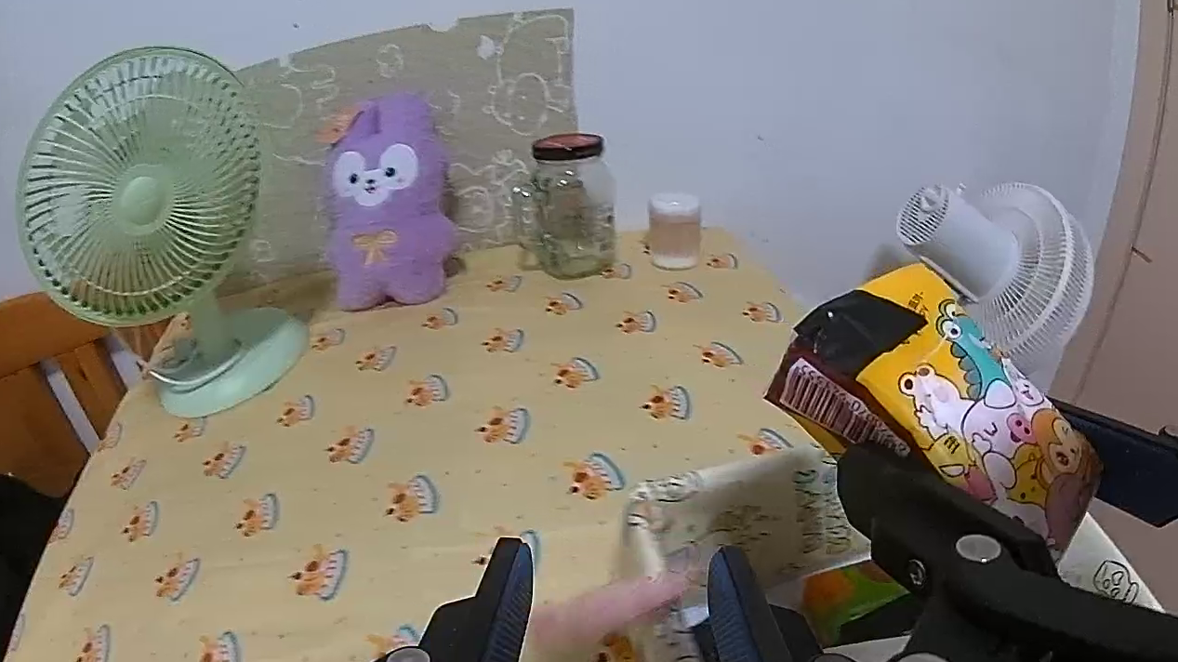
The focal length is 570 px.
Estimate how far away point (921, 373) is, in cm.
10.2
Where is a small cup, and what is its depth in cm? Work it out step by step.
Location: (675, 229)
Opposite edges: (674, 193), (674, 269)
Apparent size = 269 − 193 = 76 px
Physical size ≈ 8.0 cm
Depth = focal length × physical size ÷ apparent size = 570 × 8.0 ÷ 76 = 60.0 cm
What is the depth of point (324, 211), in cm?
57.2
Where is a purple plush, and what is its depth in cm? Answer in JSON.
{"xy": [387, 205], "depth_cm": 49.9}
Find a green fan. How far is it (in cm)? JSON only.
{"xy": [145, 205], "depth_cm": 27.6}
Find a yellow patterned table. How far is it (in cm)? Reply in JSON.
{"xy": [387, 429], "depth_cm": 39.8}
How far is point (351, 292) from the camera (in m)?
0.53
